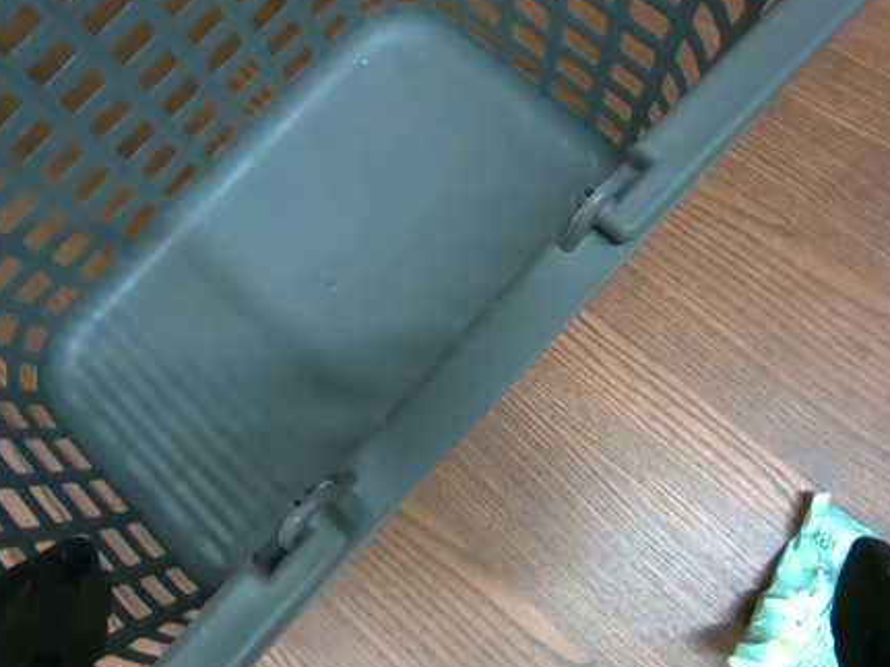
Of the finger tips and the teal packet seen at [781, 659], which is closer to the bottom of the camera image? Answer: The teal packet seen at [781, 659] is closer to the bottom edge than the finger tips.
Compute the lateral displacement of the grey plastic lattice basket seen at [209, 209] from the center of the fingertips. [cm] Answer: For the grey plastic lattice basket seen at [209, 209]: 15.4cm to the left.
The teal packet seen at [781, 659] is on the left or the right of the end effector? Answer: Right, no doubt.
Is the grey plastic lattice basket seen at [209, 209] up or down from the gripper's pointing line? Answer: To aim directly at the grey plastic lattice basket seen at [209, 209], the end effector must shift, in its own frame, down.
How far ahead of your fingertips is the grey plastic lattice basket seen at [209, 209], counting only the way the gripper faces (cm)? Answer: The grey plastic lattice basket seen at [209, 209] is 37.0cm ahead.
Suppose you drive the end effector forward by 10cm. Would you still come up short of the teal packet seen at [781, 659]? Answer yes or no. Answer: yes
